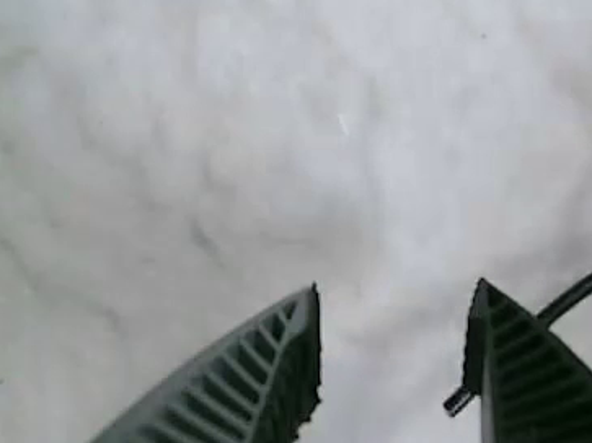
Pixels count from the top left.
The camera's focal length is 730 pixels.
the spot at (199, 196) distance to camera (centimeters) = 15.9
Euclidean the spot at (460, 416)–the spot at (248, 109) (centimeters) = 7.9
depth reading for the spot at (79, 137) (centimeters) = 16.2
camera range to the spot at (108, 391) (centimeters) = 16.7
